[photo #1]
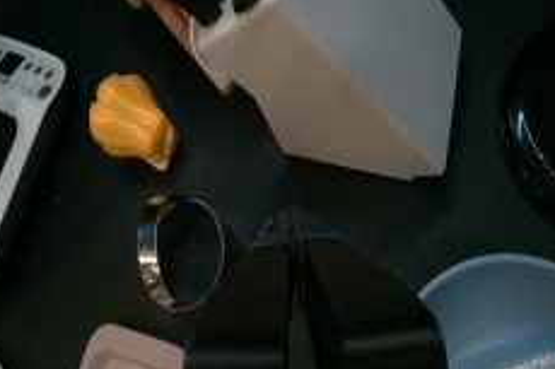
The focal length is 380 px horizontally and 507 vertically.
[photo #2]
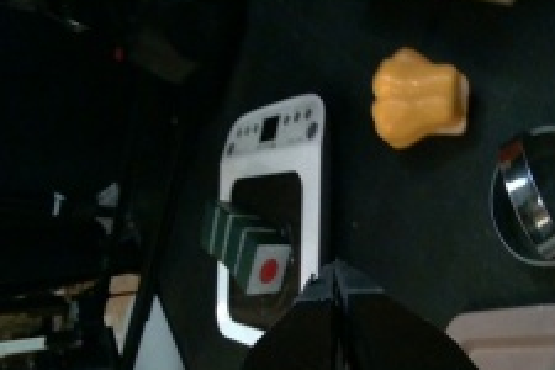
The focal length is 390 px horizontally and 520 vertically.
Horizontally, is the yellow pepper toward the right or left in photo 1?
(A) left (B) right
A

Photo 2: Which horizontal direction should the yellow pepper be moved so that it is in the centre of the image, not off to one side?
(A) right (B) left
B

